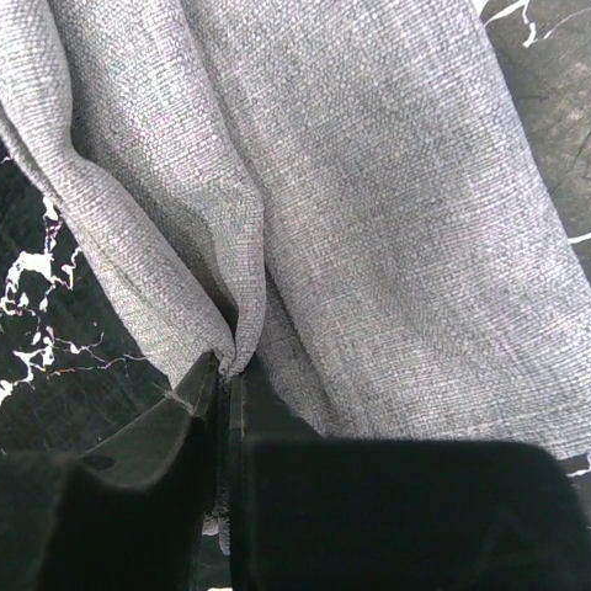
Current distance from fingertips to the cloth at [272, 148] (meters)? 0.059
